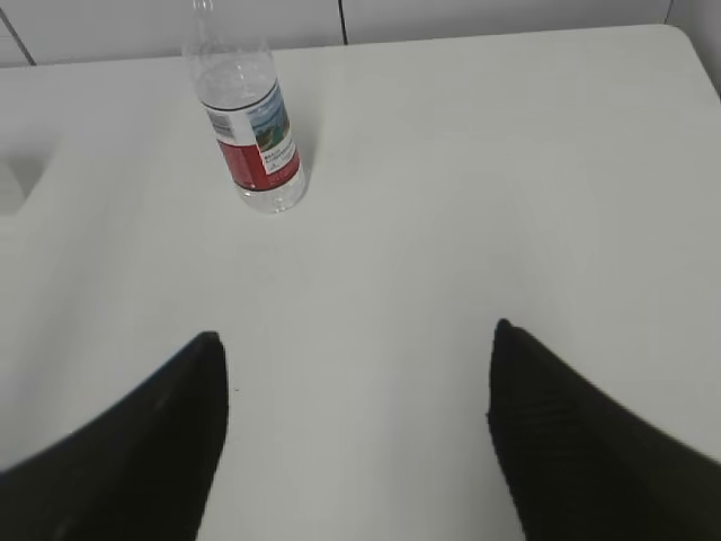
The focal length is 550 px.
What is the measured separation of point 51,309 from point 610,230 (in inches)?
18.94

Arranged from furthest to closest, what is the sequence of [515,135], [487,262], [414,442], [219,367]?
[515,135] → [487,262] → [414,442] → [219,367]

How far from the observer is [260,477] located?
37.5 cm

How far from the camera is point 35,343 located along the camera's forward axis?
46.1cm

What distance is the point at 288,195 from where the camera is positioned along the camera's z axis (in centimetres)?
51.1

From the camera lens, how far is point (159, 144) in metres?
0.598

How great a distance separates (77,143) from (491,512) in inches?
21.79

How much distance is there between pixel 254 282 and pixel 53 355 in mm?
169

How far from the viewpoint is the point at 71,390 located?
431 mm

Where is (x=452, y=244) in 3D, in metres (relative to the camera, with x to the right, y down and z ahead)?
(0.077, -0.005, 0.476)

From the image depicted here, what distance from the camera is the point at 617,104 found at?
1.833 feet

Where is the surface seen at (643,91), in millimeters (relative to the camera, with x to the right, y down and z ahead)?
(285, -161, 566)

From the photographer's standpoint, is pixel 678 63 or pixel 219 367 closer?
pixel 219 367

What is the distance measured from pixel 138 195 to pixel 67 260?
91 millimetres

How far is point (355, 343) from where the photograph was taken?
1.407 feet

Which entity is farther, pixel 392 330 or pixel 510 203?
pixel 510 203

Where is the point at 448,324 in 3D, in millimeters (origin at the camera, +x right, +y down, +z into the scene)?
(67, 58, 430)

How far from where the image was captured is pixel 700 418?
14.49 inches

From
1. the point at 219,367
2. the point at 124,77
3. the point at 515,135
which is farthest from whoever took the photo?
the point at 124,77

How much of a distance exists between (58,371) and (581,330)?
0.408 metres

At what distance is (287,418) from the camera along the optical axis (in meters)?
0.398

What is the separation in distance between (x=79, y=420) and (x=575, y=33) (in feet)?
2.063

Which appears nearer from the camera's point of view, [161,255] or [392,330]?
[392,330]
